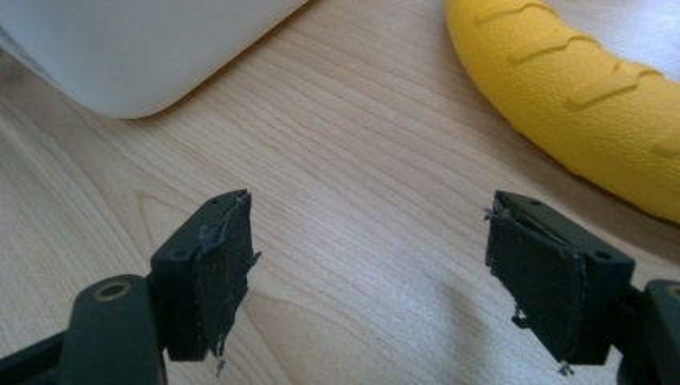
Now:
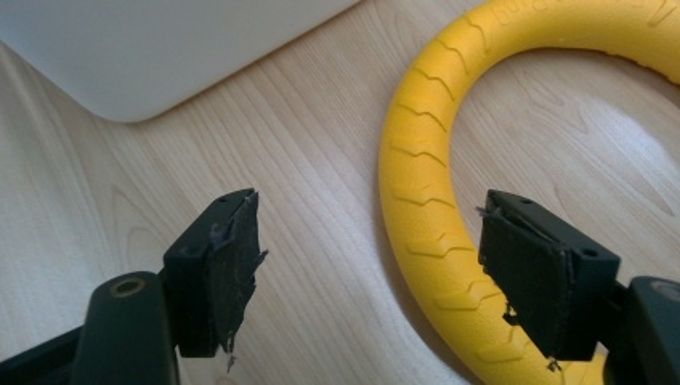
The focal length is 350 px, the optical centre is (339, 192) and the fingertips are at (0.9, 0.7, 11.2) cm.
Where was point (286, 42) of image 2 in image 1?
[297, 9]
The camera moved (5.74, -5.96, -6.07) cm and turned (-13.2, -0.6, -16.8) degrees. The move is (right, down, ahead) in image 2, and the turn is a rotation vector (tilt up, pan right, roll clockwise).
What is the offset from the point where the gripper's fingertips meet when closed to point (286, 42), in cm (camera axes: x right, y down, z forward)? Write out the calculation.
Match in image 1: (297, 9)
Lens distortion: small
Corrected for the turn = (297, 9) rotated by (13.2, 0.6, 16.8) degrees = (371, -114)
Disparity in y = -114 - 42 = -156 px
Pixels from centre = -114 - 192 = -306 px
Depth = (focal length * move down - pixels from centre * move ahead) / disparity = (350 * (-5.96) - (-306) * (-6.07)) / (-156) = (-2086 - 1857.42) / (-156) = -3943.42 / (-156) = 25.3 cm
Right of the camera = (x - centre x) * depth / focal length = (286 - 339) * 25.3 / 350 = -3.8 cm
Down from the camera = (y - centre y) * depth / focal length = (42 - 192) * 25.3 / 350 = -10.8 cm
From the fingertips = (right, down, depth) - fingertips = (-3.8, -10.8, 25.3) - (0.9, 0.7, 11.2) = (-4.7, -11.5, 14.1) cm
Between the fingers? no
